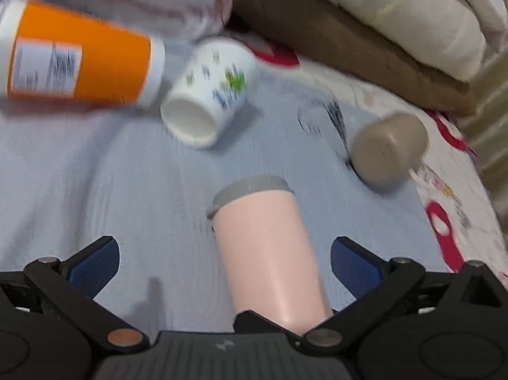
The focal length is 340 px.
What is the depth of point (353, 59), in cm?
54.9
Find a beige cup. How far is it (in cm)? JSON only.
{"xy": [391, 148], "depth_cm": 34.1}
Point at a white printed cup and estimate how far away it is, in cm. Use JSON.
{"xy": [213, 89], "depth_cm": 27.3}
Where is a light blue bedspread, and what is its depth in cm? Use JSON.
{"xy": [13, 175], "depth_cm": 21.0}
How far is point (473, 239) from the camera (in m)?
0.50
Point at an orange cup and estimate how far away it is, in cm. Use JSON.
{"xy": [77, 61], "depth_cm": 22.6}
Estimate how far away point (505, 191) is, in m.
0.80
